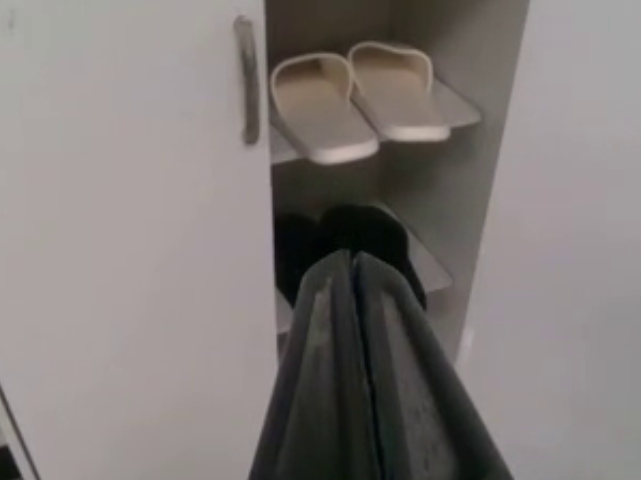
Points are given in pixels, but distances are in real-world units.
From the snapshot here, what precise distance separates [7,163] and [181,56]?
0.129 metres

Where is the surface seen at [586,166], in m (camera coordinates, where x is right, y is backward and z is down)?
(0.220, -0.596, -0.060)

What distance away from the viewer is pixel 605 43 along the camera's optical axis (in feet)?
1.782

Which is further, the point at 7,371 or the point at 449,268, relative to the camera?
the point at 449,268

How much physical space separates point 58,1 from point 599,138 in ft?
1.361

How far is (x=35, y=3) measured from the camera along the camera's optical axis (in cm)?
40.1

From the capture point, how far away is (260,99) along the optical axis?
1.598ft

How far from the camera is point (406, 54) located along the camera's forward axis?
66.5 cm

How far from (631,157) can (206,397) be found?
1.346 ft

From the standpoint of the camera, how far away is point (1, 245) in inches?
18.34

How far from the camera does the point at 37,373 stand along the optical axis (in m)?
0.533

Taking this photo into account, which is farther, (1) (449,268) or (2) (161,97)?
(1) (449,268)

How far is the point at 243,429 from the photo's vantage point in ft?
2.173

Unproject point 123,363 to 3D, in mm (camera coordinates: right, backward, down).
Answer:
(-162, -562, 101)

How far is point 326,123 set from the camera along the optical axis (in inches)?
23.18

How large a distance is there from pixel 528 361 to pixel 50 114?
0.527 m

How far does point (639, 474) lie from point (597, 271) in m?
0.248

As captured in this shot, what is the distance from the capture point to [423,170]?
764 mm

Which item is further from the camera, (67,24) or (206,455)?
(206,455)

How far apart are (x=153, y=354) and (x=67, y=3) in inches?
11.07

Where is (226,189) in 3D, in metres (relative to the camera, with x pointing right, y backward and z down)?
(-0.069, -0.516, -0.036)
